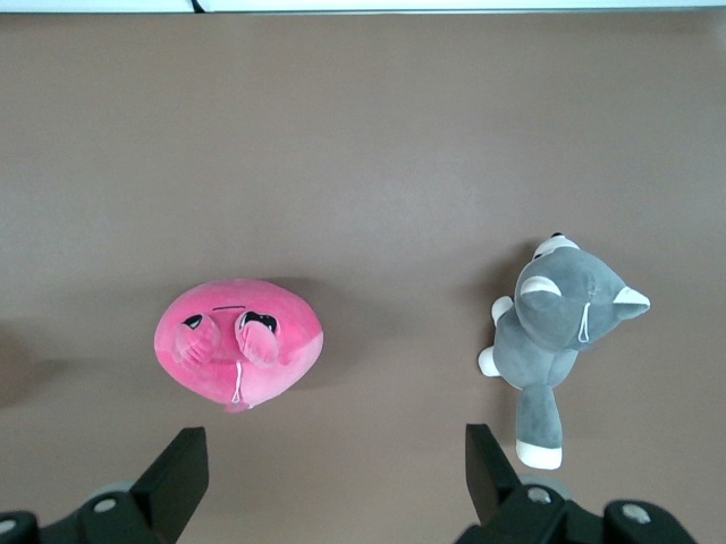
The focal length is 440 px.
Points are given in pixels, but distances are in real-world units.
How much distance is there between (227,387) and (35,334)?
319mm

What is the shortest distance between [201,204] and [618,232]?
575 millimetres

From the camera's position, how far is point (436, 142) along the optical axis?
588 mm

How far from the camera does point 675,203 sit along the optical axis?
24.08 inches

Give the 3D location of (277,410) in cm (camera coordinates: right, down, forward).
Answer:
(-12.3, 19.1, 61.0)

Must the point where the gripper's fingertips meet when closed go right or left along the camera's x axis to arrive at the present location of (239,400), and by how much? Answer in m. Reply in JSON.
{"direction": "left", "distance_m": 0.126}

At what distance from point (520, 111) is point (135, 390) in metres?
0.647

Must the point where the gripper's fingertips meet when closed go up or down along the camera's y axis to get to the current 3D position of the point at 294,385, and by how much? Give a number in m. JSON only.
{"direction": "down", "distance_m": 0.096}

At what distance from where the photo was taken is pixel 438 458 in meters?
0.628

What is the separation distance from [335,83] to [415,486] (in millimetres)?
572

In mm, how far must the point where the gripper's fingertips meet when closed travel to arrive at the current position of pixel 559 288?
368

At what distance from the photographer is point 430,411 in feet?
2.039

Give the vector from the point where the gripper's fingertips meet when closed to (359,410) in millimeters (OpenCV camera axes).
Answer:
(1, 133, 452)

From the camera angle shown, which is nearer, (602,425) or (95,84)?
(95,84)

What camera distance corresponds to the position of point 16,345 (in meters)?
0.582

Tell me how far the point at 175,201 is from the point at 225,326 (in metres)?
0.228

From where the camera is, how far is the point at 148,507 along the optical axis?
0.112 meters

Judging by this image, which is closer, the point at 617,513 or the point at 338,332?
the point at 617,513

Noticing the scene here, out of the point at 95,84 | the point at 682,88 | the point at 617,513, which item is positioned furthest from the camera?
the point at 682,88

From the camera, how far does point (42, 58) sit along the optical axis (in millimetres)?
555

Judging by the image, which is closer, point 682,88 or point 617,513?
point 617,513

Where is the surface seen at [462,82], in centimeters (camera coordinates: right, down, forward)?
(12.9, -25.6, 58.4)

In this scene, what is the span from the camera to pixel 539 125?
593mm

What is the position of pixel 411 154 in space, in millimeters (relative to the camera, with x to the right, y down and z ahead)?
(61, -160, 588)

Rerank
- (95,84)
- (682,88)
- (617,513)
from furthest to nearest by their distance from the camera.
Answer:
1. (682,88)
2. (95,84)
3. (617,513)

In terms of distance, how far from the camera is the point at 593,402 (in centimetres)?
63.1

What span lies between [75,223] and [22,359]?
0.198 m
